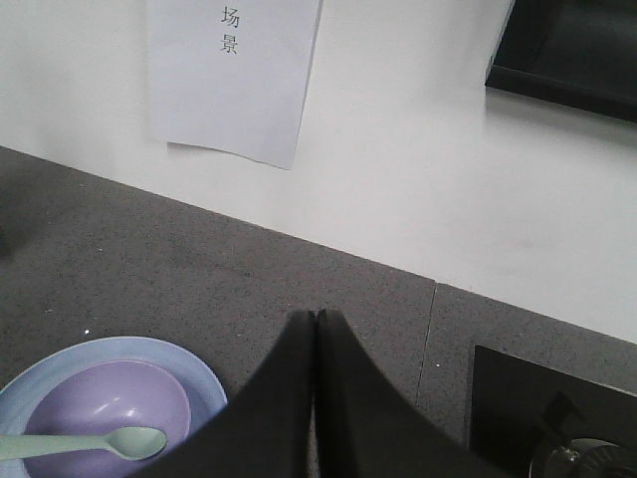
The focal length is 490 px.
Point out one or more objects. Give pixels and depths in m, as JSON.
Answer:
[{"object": "cooktop", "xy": [518, 408], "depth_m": 0.563}, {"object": "spoon", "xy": [110, 442], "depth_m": 0.435}, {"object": "plate", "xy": [204, 378], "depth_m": 0.511}, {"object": "bowl", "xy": [91, 408], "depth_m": 0.467}]

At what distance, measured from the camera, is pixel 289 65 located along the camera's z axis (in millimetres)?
620

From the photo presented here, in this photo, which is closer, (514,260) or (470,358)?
(470,358)

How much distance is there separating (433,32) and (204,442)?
56.3 cm

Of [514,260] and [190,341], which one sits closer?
[190,341]

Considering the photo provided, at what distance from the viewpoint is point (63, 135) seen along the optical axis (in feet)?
2.62

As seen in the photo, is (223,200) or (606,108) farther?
(223,200)

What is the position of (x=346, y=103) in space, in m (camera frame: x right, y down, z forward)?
(0.036, -0.154, 0.628)

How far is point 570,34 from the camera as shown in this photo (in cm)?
46.9

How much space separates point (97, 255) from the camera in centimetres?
67.6

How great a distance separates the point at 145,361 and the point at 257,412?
0.44 metres

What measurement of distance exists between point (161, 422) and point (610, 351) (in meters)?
0.57

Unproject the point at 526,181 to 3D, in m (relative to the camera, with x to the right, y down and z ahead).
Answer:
(0.255, -0.052, 0.611)

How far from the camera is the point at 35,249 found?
2.193 ft

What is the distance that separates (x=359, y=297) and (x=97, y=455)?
14.29 inches

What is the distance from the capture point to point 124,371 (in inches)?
18.69

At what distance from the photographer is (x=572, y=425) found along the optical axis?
0.55 meters

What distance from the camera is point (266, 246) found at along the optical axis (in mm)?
740
